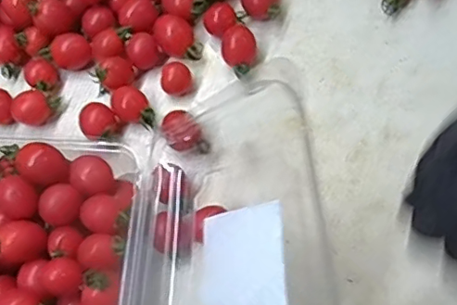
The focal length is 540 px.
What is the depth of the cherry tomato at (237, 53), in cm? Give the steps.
Edges: (239, 22), (240, 77)
Actual span: about 4.5 cm
Span in the image = sqrt((240 - 239)^2 + (77 - 22)^2) = 55 px
Depth = focal length * actual span / span in the image = 540 * 4.5 / 55 = 44.2 cm
